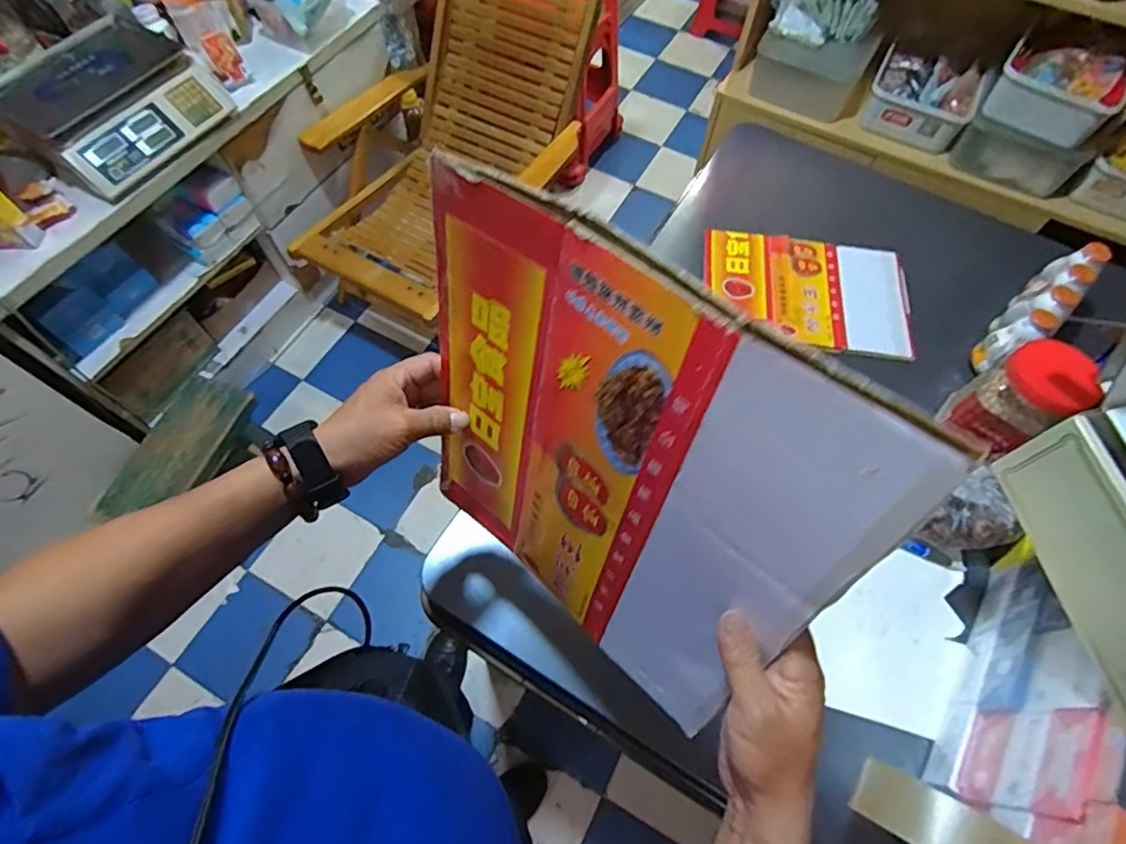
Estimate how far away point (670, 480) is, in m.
0.378
